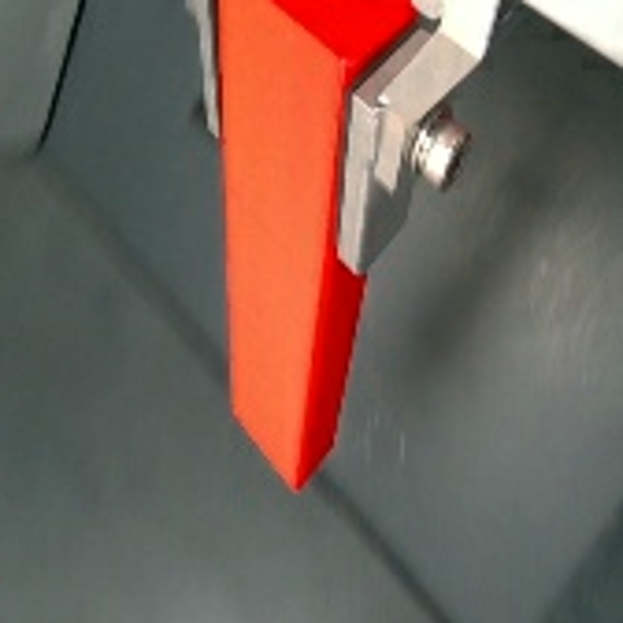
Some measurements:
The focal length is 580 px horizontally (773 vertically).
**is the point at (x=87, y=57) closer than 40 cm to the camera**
no

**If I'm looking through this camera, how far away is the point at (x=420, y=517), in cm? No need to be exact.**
38 cm

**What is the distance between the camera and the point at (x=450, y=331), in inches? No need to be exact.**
14 in

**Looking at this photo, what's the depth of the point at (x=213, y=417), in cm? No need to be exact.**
43 cm

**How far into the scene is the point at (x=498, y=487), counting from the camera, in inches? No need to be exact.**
14 in

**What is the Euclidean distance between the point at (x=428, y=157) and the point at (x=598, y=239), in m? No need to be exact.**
0.26 m

